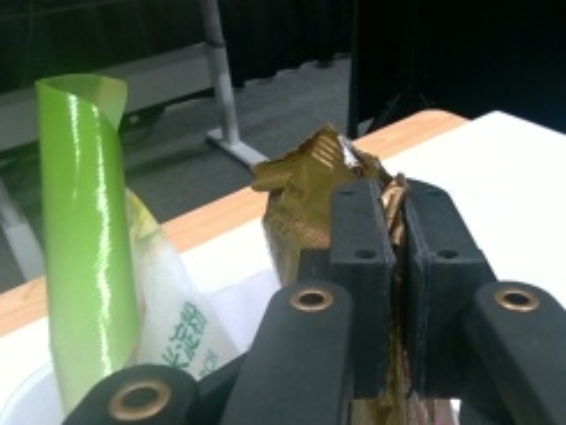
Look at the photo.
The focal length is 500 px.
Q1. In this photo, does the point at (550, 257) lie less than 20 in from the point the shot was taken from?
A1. yes

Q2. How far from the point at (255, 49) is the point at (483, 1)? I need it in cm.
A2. 138.9 cm

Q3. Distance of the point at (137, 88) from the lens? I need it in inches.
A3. Close to 67.8 in.

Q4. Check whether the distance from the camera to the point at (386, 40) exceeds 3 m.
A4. no

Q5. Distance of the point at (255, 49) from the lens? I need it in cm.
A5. The depth is 234.6 cm.

